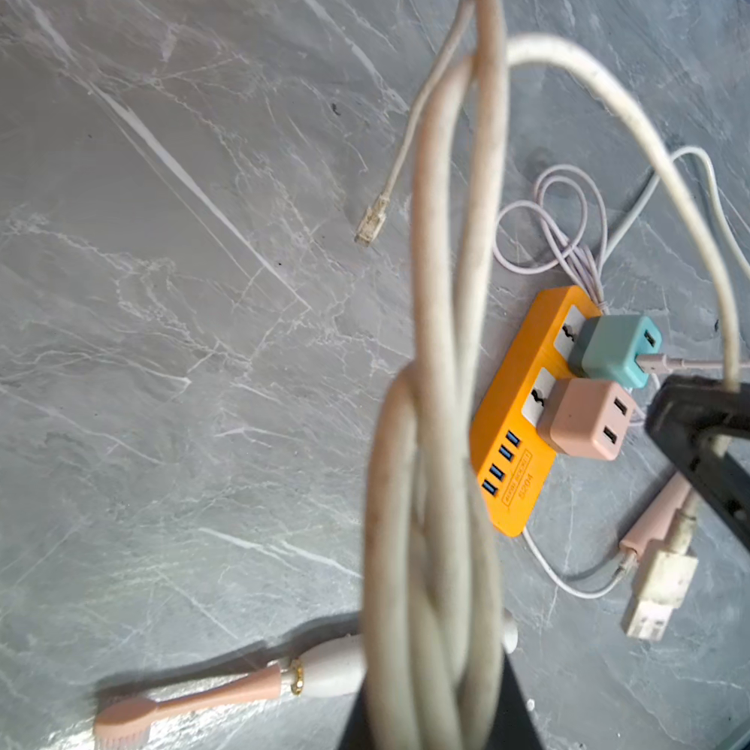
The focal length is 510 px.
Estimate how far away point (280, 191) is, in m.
0.272
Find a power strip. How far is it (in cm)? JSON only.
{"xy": [514, 458], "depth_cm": 31.0}
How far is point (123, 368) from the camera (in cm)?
22.8
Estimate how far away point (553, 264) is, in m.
0.366
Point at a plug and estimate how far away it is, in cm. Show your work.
Position in the image: (589, 407)
Opposite edges: (544, 403), (627, 429)
Size in pixels = sqrt((627 - 544)**2 + (429 - 403)**2) = 87 px
Actual size ~ 5.2 cm
Distance = focal length * actual size / size in pixels = 510 * 5.2 / 87 = 30.5 cm
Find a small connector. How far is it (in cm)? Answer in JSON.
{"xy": [664, 573], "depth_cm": 15.4}
